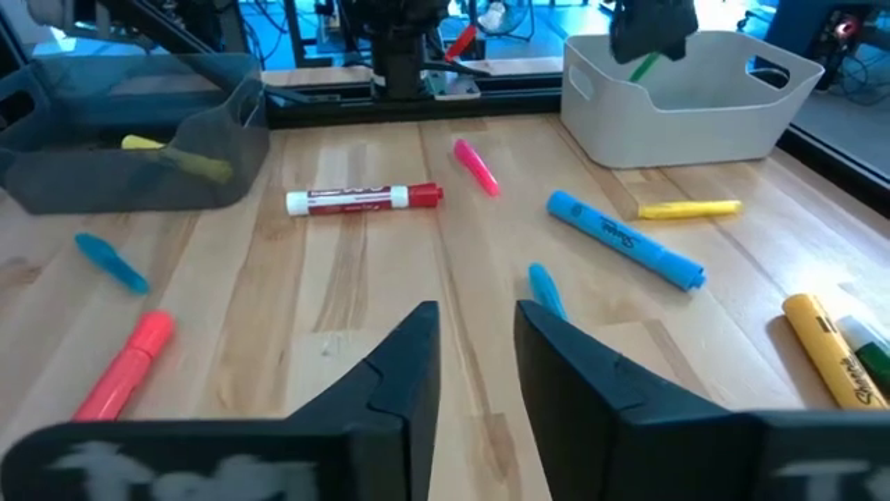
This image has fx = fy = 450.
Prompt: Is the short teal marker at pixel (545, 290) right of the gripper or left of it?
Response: right

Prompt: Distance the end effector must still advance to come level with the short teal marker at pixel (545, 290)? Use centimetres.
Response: roughly 15.8 centimetres

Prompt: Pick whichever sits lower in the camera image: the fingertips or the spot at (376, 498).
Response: the spot at (376, 498)

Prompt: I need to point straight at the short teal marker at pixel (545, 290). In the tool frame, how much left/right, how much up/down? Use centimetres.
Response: 5.4 centimetres right, 6.9 centimetres down

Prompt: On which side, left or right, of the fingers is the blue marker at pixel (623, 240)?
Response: right

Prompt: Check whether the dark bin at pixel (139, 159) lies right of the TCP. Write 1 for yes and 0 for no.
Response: 0

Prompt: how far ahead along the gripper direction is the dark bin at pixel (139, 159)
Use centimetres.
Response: roughly 23.5 centimetres

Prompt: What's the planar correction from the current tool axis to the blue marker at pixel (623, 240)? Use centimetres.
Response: 11.5 centimetres right, 5.0 centimetres down

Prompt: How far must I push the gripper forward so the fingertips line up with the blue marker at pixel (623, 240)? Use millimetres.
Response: roughly 199 millimetres

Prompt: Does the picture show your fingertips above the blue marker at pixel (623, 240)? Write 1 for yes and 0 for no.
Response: 0

